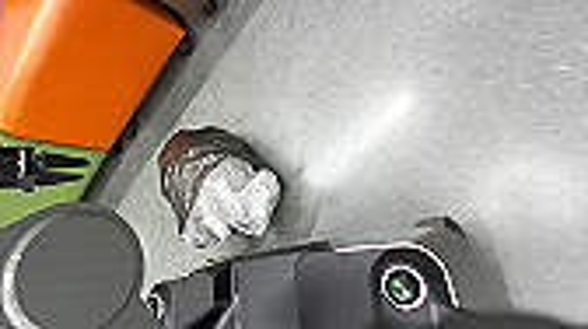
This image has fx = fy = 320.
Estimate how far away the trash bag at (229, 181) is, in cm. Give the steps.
Physical size ~ 27.1 cm
Opposite edges: (166, 193), (270, 174)
Size in the image = sqrt((270 - 166)**2 + (193 - 174)**2) = 106 px
Distance = focal length * physical size / size in the image = 320 * 27.1 / 106 = 81.8 cm
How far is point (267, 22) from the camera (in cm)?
99.2
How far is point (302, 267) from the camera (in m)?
0.504
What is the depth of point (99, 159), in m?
1.287
